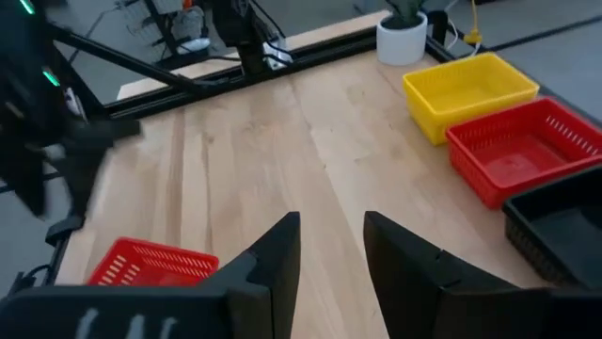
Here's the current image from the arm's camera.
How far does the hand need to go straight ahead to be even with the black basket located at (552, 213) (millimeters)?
For the fingertips to be even with the black basket located at (552, 213), the arm must advance 217 mm.
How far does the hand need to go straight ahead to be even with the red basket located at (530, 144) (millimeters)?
For the fingertips to be even with the red basket located at (530, 144), the arm must advance 319 mm.
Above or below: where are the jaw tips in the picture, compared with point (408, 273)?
In the picture, the jaw tips are above point (408, 273).
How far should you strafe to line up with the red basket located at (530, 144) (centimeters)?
Lining my fingers up with the red basket located at (530, 144) takes a sideways move of 31.1 cm to the right.
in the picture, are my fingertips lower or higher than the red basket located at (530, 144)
The fingertips are lower in the picture.
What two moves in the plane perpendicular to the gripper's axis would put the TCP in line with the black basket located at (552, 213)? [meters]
The in-plane displacement from the gripper axis to the black basket located at (552, 213) amounts to 0.279 m to the right and 0.112 m down.
